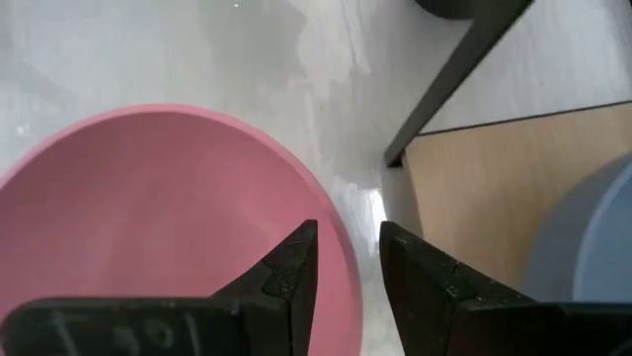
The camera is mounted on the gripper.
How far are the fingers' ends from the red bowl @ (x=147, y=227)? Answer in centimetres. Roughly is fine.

~14 centimetres

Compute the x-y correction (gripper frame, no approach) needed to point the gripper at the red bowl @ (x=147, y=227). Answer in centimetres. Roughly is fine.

left by 11 centimetres, down by 4 centimetres

